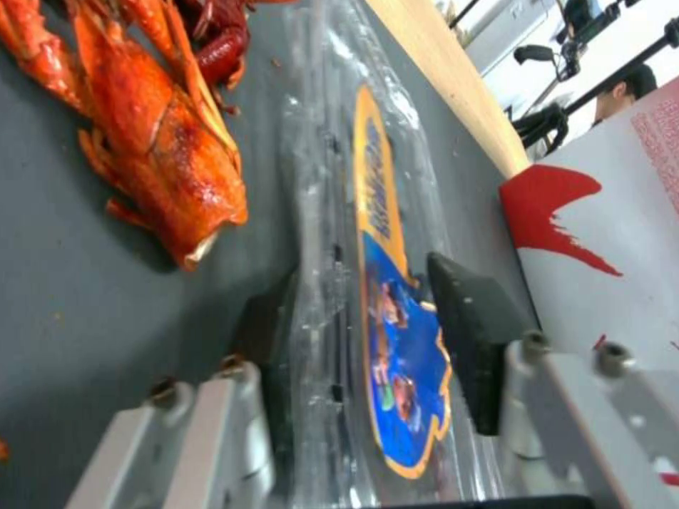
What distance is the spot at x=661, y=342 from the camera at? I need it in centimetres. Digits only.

30.9

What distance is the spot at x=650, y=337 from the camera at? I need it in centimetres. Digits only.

31.4

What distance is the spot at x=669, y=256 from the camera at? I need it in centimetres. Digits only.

31.0

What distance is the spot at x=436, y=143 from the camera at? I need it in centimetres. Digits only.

33.9

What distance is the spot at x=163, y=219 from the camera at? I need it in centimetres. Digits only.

9.4

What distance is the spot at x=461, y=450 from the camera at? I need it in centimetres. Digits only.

18.6

